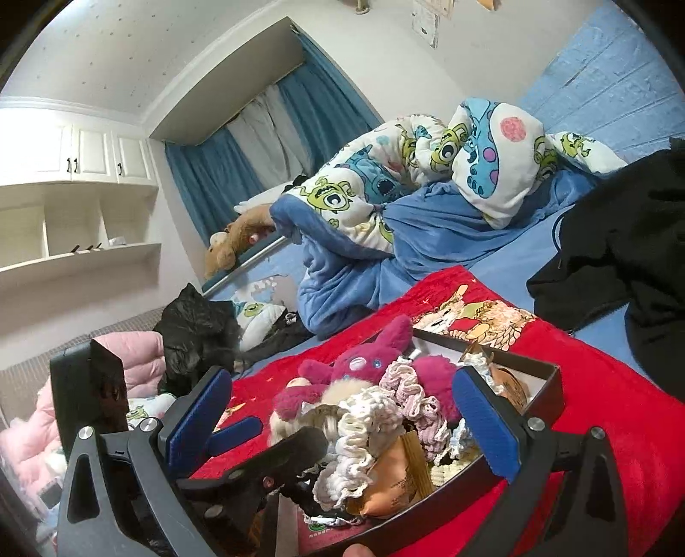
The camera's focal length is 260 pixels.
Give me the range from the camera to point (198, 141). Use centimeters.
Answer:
199
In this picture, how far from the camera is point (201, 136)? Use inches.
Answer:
77
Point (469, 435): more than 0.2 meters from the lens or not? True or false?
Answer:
false
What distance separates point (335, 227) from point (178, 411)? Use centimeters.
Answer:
76
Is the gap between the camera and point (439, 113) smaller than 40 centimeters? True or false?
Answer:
false
